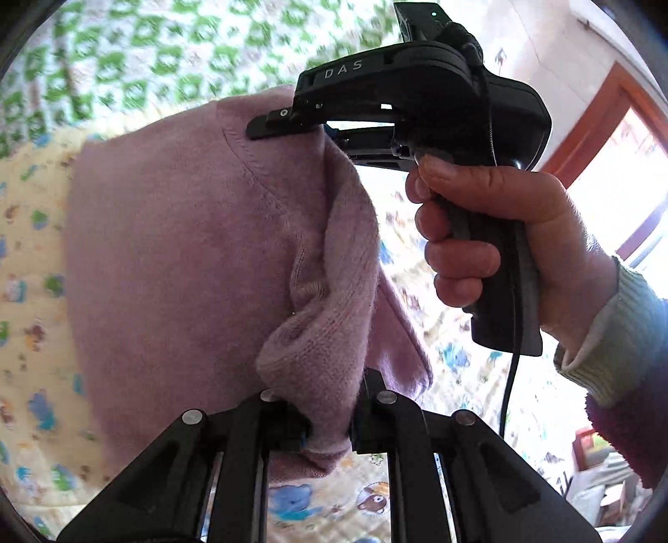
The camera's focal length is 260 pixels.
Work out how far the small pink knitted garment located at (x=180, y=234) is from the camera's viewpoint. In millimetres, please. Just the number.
123

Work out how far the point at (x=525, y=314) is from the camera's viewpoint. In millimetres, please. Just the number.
86

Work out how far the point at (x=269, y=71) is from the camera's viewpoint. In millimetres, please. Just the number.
291

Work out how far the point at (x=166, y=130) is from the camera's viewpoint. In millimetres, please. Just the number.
151

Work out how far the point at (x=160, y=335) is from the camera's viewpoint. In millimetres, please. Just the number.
108

